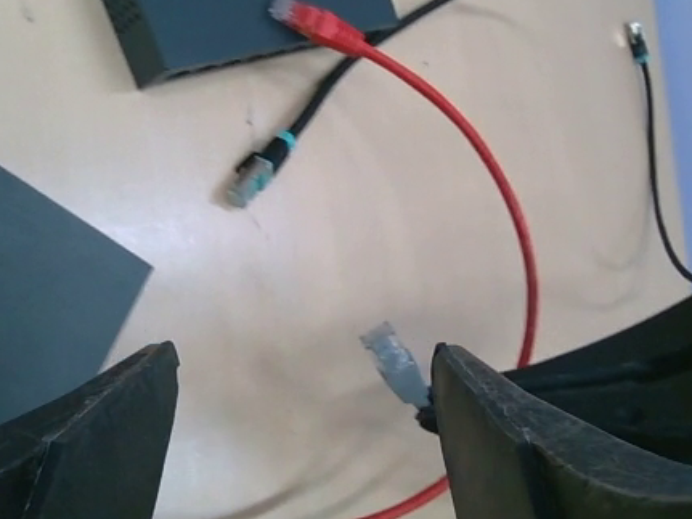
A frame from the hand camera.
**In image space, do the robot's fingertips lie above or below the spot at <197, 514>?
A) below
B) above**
B) above

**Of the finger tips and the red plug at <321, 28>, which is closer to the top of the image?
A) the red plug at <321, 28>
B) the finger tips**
A) the red plug at <321, 28>

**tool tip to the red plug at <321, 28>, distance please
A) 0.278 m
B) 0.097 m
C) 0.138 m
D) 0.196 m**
D) 0.196 m

